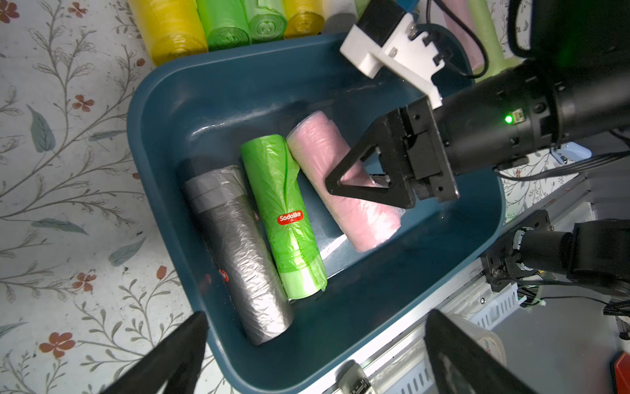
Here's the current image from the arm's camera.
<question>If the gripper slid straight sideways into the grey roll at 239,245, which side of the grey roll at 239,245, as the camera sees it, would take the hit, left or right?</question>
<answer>Right</answer>
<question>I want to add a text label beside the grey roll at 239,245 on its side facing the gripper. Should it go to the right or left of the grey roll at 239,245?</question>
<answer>Right</answer>
